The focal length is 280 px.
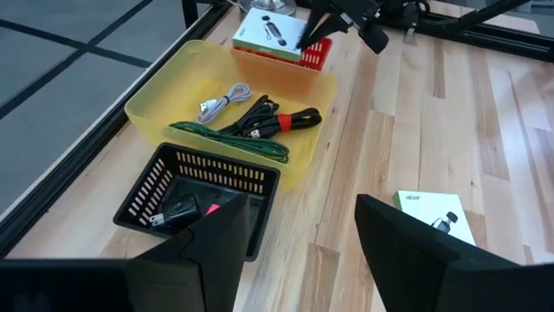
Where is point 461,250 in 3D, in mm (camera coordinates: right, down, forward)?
(42, 21, 63)

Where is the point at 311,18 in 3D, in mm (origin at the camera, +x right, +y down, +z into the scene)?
(48, -208, 416)

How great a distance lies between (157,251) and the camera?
64 millimetres

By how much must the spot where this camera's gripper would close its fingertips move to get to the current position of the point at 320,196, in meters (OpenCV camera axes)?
(0.046, 0.032, 0.269)

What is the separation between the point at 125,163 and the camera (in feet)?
1.269

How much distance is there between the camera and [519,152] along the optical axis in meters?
0.449

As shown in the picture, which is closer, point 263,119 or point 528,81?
point 263,119

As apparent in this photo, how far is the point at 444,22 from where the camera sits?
0.639m

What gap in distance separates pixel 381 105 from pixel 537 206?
26.6cm

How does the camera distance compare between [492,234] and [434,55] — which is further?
[434,55]

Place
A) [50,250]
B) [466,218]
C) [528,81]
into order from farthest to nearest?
[528,81], [466,218], [50,250]

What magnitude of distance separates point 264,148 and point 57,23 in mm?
2575

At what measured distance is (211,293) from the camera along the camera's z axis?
6.5 centimetres

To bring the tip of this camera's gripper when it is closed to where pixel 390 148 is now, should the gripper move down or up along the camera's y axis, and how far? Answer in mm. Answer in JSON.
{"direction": "up", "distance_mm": 35}

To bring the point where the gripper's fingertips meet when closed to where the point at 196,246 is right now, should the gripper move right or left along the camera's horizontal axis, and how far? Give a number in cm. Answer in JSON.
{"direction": "left", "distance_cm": 2.9}

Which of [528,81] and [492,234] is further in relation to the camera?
[528,81]

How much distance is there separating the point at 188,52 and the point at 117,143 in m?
0.183

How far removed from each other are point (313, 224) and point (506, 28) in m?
0.696

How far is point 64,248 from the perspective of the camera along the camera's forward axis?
314 mm

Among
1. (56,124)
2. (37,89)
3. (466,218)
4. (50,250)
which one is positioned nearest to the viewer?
(50,250)

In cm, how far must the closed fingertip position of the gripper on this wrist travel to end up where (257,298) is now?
23.4

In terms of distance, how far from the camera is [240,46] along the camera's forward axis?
46.7cm

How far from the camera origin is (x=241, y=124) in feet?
1.342

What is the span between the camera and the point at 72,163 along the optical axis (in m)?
0.367

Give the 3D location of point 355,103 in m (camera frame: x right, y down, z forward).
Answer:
(0.134, -0.096, 0.490)

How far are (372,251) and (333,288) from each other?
9.86 inches

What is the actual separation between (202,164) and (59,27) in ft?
8.210
